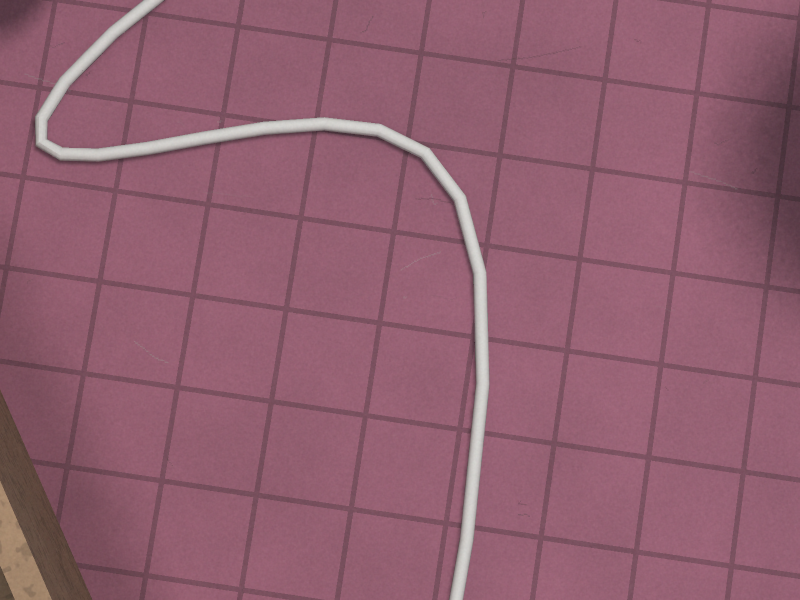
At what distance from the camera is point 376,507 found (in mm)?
619

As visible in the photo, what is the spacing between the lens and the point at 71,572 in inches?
23.00

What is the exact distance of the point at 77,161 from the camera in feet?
2.081

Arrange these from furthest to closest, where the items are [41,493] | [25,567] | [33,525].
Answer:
[41,493]
[33,525]
[25,567]

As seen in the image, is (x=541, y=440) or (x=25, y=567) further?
(x=541, y=440)

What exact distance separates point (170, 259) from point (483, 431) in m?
0.082

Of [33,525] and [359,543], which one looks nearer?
[33,525]

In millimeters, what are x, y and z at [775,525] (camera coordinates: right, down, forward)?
(84, 51, 619)

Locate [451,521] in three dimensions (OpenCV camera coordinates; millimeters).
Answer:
(12, 50, 618)

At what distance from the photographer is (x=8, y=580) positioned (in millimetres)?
495

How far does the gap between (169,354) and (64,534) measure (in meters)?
0.047

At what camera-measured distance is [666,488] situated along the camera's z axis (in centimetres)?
62.0

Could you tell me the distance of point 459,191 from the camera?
631 millimetres

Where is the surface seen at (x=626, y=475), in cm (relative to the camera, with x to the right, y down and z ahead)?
(5.1, 3.9, 62.1)

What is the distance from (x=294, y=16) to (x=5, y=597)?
14.9cm

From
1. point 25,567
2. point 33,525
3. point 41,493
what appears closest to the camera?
point 25,567

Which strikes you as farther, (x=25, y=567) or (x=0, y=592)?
(x=0, y=592)

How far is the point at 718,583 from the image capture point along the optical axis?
0.616 m

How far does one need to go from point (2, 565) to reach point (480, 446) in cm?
15.3

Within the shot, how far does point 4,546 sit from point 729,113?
222 millimetres

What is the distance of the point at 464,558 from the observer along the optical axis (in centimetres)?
61.4

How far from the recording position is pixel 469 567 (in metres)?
0.616

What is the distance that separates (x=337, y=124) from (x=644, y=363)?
0.089m
